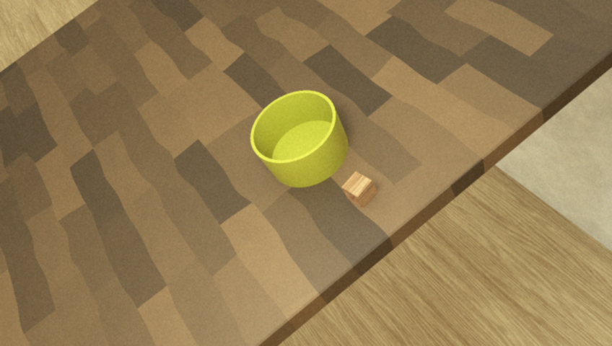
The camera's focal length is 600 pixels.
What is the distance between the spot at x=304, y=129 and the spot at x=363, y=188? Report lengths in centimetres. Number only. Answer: 15.1
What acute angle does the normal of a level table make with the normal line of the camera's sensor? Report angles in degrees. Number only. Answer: 41
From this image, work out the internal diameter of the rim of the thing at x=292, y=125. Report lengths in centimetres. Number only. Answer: 10.2
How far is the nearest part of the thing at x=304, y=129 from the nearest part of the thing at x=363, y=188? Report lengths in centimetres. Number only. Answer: 3.9
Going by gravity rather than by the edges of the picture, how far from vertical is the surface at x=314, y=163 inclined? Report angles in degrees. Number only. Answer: 3
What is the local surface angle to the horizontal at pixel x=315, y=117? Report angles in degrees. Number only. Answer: 85
